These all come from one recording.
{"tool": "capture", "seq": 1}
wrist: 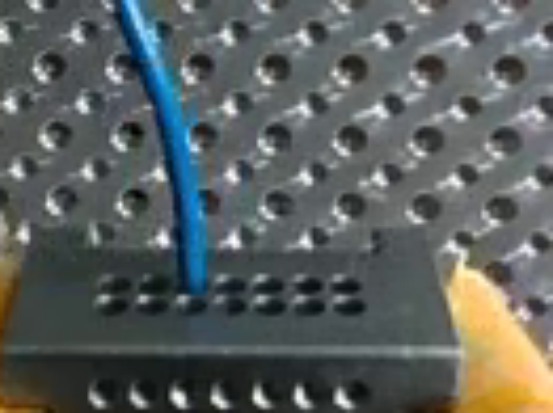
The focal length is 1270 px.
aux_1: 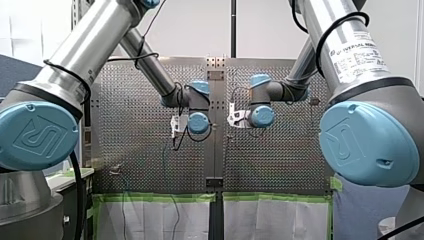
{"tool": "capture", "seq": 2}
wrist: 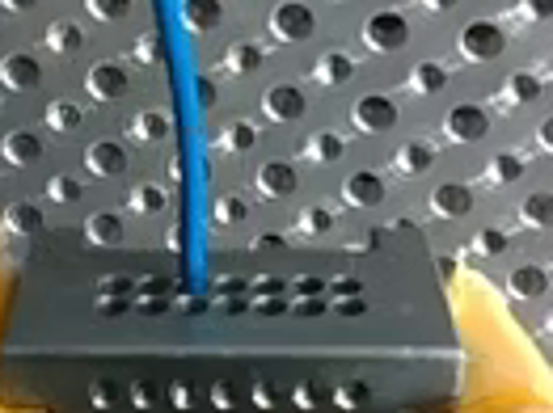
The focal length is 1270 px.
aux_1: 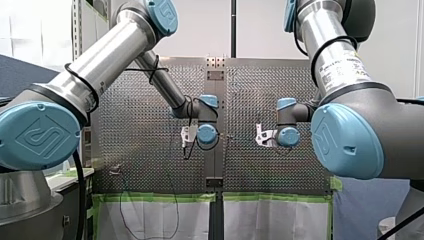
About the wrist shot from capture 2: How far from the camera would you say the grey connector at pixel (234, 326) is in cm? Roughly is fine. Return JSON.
{"result_cm": 11}

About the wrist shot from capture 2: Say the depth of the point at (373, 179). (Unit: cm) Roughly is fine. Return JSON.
{"result_cm": 29}

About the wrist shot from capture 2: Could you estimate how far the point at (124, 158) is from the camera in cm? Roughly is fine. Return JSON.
{"result_cm": 29}

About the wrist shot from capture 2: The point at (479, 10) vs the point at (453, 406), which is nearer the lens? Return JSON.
{"result": "point at (453, 406)"}

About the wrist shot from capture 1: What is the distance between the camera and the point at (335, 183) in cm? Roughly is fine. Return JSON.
{"result_cm": 34}

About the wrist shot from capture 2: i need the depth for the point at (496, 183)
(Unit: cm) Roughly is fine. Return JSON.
{"result_cm": 29}

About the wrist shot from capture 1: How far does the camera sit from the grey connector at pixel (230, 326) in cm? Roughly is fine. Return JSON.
{"result_cm": 11}

